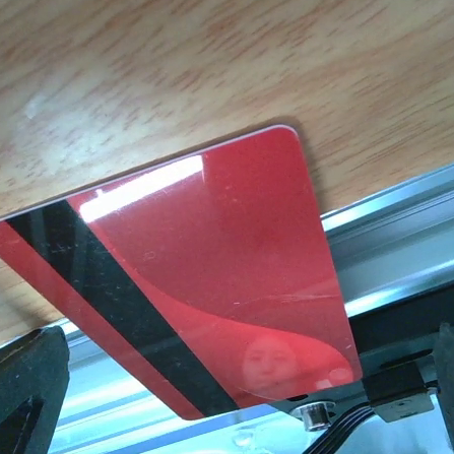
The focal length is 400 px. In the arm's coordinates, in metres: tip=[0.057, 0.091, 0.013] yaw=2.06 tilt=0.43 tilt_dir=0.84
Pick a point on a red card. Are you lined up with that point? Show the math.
Red card: pixel (188, 263)
Where the gripper would land: (250, 348)
Error right in the picture ≈ -0.010 m
Error up in the picture ≈ 0.032 m
Picture right, in the arm's axes = (cos(yaw), sin(yaw)) = (cos(2.06), sin(2.06)) = (-0.470, 0.883)
Picture up, in the arm's axes = (-sin(yaw), cos(yaw)) = (-0.883, -0.470)
Move = error right × picture right + error up × picture up = -0.010 × (-0.470, 0.883) + 0.032 × (-0.883, -0.470) = (-0.024, -0.024) m
Goal = tip + move = (0.057, 0.091) + (-0.024, -0.024) = (0.033, 0.067) m
Distance to move = √((-0.024)² + (-0.024)²) = 0.034 m
Lined up (within 0.02 m)? 0.034 ≥ 0.02, so no
